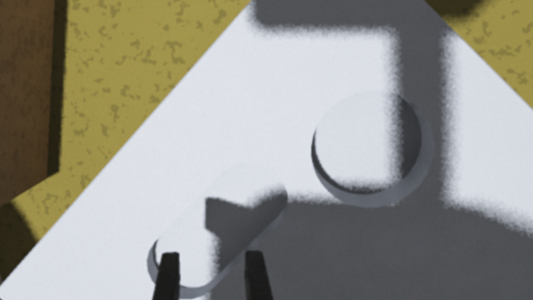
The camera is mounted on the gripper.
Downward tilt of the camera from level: 77°
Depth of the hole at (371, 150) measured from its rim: 0.012 m
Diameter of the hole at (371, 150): 0.034 m
